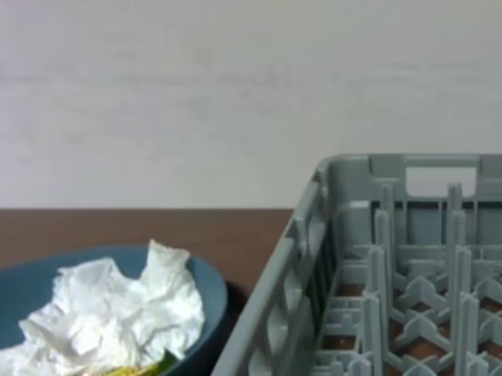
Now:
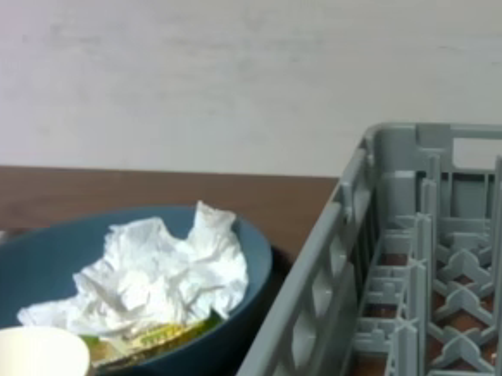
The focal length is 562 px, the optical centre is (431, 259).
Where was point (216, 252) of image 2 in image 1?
[170, 291]
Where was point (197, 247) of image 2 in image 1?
[150, 286]
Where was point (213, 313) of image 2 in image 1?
[168, 353]
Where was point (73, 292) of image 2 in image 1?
[20, 339]
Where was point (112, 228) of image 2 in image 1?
[61, 271]
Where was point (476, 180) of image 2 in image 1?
[431, 207]
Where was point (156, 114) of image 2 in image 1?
[105, 152]
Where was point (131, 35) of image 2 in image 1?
[78, 73]
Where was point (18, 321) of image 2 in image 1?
out of view
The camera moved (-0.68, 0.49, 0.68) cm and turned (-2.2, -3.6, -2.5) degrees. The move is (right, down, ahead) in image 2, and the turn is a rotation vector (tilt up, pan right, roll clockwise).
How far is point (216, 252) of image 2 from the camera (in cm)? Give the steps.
Match in image 1: (170, 291)
Lens distortion: small
Corrected for the turn = (170, 291) rotated by (2.2, 3.6, 2.5) degrees = (211, 258)
Shift in y = 258 − 252 = 6 px, too small to triangulate
Depth by eye ≈ 41.2 cm
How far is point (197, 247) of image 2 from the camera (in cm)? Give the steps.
Match in image 1: (150, 286)
Lens distortion: small
Corrected for the turn = (150, 286) rotated by (2.2, 3.6, 2.5) degrees = (193, 253)
Shift in y = 253 − 247 = 6 px, too small to triangulate
Depth by eye ≈ 41.9 cm
